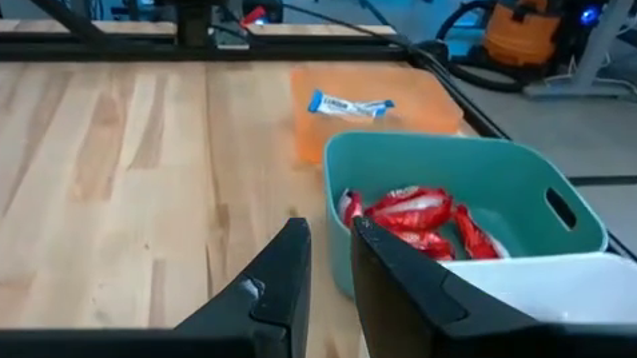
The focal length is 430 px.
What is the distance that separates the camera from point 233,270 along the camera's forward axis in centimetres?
35.8

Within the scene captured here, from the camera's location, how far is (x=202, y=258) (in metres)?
0.363

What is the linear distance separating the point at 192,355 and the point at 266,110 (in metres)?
0.555

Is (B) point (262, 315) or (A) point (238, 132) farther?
(A) point (238, 132)

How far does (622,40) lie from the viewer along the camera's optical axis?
3.131m

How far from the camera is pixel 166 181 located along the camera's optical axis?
43.7 centimetres

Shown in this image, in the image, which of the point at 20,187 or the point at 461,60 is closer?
the point at 20,187

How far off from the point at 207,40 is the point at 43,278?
456 mm

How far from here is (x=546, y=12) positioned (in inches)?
105.64

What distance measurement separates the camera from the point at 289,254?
0.274 ft

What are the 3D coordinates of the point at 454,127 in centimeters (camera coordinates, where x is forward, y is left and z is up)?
(47.4, -14.5, 5.5)

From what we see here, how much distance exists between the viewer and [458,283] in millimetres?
75

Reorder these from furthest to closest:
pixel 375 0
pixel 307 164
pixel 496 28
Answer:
1. pixel 375 0
2. pixel 496 28
3. pixel 307 164

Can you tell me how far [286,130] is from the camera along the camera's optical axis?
541 millimetres

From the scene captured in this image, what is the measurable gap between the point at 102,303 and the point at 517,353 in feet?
1.103

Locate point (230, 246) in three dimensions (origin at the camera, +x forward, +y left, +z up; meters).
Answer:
(0.378, 0.077, -0.058)

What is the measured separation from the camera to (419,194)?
416 millimetres

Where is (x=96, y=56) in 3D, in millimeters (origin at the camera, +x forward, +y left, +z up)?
(638, 336, 185)

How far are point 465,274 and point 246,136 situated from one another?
31.6 cm

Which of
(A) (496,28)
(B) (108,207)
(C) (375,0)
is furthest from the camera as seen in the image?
(C) (375,0)

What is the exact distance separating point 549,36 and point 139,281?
302.8cm

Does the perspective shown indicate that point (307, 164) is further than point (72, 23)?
No

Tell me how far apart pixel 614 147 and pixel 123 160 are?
2649 millimetres
